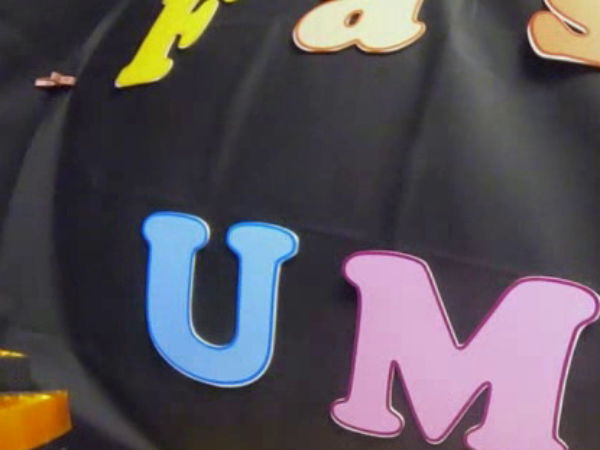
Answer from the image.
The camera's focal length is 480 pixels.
Pixel (x=153, y=84) — depth?
[A] 40.1 centimeters
[B] 84.3 centimeters
[B] 84.3 centimeters
For pixel (x=446, y=342) and pixel (x=271, y=41), which is farther from the camera?
[A] pixel (x=446, y=342)
[B] pixel (x=271, y=41)
[B] pixel (x=271, y=41)
Tell me the distance from the camera to pixel (x=495, y=233).
[A] 30.4 centimeters
[B] 54.8 centimeters
[C] 98.8 centimeters
[B] 54.8 centimeters
Check: pixel (x=553, y=310) nearer than 21 centimeters to camera?
[A] No
[B] Yes
[A] No
camera to pixel (x=260, y=42) distance pls
[A] 568.5 centimeters
[B] 293.1 centimeters
[C] 151.1 centimeters
[D] 77.9 centimeters
[D] 77.9 centimeters
Say the depth of pixel (x=354, y=119).
[A] 585.0 centimeters
[B] 67.3 centimeters
[C] 284.6 centimeters
[D] 138.4 centimeters
[B] 67.3 centimeters
